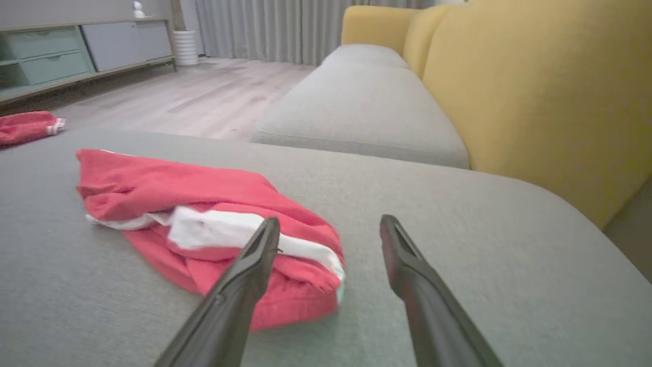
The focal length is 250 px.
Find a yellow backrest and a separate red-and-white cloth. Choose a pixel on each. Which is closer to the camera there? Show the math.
Yellow backrest: pixel (537, 74), depth ≈ 43.7 cm
Separate red-and-white cloth: pixel (189, 210), depth ≈ 20.8 cm
Compare the depths: 20.8 < 43.7
Closer: separate red-and-white cloth
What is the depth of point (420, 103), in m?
0.792
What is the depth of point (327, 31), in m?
3.151
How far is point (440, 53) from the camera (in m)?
1.084
